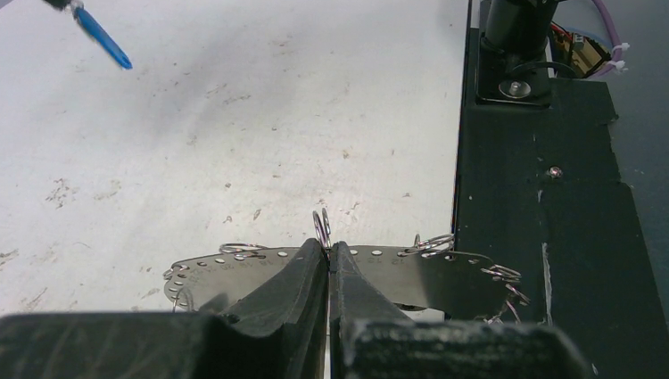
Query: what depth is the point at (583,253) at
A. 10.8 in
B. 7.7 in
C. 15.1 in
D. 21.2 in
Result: A
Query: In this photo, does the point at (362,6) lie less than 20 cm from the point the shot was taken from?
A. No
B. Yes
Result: A
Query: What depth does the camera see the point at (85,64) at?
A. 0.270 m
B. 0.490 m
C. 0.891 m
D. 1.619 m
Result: B
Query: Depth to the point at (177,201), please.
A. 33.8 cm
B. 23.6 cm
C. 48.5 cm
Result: A
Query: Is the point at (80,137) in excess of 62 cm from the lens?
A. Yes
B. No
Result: B
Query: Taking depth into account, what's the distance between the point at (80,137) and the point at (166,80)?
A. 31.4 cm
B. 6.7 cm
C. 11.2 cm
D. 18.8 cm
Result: C
